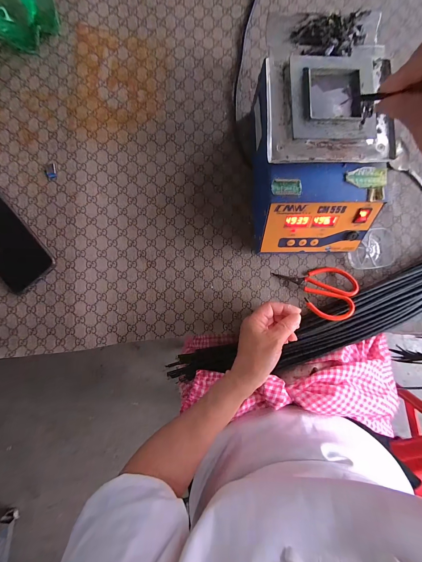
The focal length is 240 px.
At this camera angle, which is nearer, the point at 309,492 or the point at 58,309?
the point at 309,492

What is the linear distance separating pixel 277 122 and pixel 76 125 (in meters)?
0.294

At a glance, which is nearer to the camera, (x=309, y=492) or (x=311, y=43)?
(x=309, y=492)

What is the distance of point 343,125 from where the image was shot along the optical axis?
10.37 inches

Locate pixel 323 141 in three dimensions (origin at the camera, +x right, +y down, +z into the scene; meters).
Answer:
(0.128, -0.158, 0.267)

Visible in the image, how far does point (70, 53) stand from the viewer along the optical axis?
35.0cm

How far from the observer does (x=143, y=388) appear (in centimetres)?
127.5

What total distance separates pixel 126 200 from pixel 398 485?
0.574 meters

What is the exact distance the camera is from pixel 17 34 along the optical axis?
0.338 metres

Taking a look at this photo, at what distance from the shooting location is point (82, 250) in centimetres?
35.7

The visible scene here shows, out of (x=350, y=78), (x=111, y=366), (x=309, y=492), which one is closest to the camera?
(x=309, y=492)

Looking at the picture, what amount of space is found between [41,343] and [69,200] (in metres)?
0.222

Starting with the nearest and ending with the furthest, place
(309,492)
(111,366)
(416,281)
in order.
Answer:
1. (309,492)
2. (416,281)
3. (111,366)

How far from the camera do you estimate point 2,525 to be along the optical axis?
106.1 centimetres

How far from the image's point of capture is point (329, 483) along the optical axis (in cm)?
20.9

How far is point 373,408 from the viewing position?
354 millimetres

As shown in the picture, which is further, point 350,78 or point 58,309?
point 58,309

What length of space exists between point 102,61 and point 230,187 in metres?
0.268

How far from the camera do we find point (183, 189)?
36.6 cm

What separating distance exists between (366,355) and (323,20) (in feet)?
1.531

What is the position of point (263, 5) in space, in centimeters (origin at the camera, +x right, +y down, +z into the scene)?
(7.9, -41.4, 35.5)

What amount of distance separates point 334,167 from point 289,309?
0.184 metres

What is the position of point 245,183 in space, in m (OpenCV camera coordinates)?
(0.054, -0.151, 0.365)
